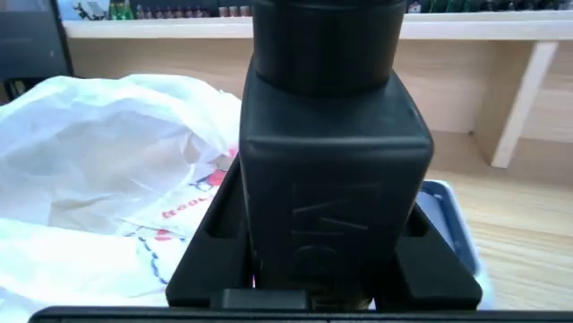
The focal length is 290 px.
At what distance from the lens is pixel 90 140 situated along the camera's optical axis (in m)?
0.362

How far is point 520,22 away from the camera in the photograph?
30.5 cm

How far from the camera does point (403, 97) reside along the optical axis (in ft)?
0.206

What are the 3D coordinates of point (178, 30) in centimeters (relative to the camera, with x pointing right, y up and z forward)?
(-16.1, 19.9, 43.9)

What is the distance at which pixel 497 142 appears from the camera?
1.235ft

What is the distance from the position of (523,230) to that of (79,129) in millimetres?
501

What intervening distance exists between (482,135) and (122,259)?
18.86 inches

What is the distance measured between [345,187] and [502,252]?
0.299 metres

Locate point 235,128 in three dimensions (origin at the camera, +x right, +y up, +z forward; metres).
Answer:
(-0.066, 0.043, 0.384)

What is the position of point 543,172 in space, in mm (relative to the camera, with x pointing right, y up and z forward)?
(331, -13, 374)

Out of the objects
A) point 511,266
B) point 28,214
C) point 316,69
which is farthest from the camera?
point 28,214

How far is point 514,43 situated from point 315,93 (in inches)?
16.54

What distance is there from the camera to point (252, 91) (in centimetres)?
6.4

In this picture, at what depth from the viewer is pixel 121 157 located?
39.5cm

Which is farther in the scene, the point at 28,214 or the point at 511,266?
the point at 28,214

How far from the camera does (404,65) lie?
1.501 ft

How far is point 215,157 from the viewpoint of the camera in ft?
1.349

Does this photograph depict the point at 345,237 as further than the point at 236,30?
No

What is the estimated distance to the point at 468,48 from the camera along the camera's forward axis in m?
0.416

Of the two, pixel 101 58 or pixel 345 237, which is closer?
pixel 345 237

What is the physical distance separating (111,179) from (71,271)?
0.562 feet

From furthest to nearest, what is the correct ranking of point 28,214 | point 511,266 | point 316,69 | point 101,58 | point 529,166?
point 101,58 → point 529,166 → point 28,214 → point 511,266 → point 316,69
